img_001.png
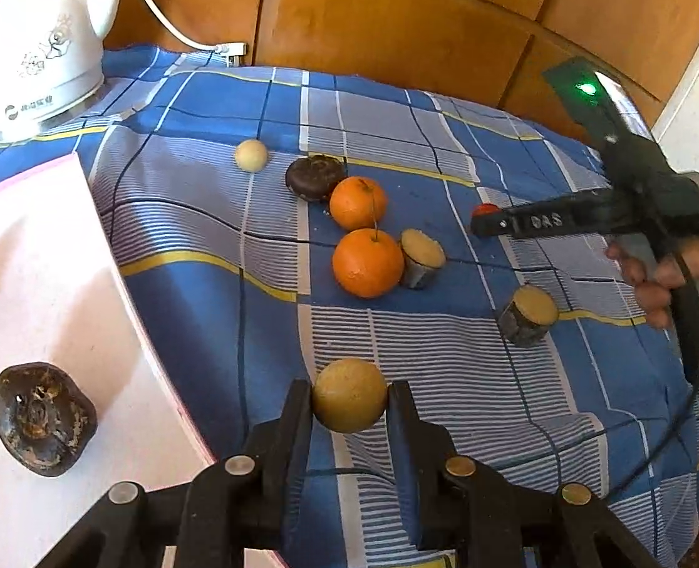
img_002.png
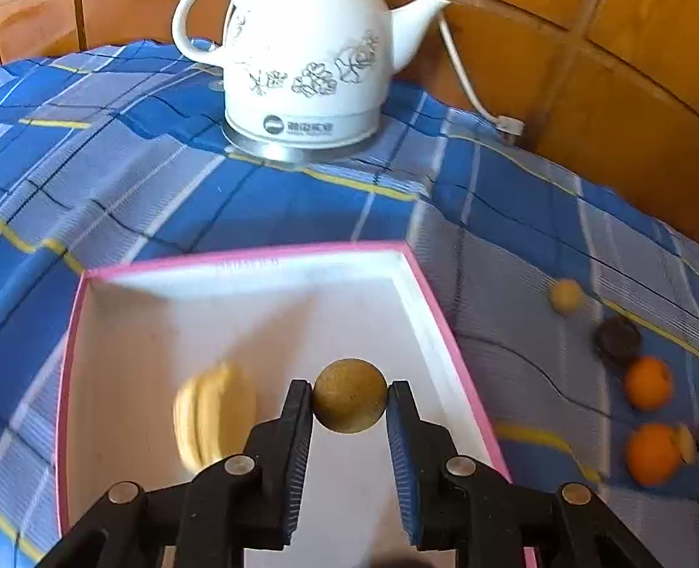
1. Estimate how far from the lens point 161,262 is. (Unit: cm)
18.9 centimetres.
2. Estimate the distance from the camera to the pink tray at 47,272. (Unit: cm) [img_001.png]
17.9 centimetres.
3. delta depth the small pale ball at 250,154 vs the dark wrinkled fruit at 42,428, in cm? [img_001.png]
16.3 centimetres.
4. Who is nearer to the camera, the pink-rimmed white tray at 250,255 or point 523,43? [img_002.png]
The pink-rimmed white tray at 250,255.
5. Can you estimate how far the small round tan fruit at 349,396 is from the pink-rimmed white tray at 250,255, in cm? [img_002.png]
12.0 centimetres.
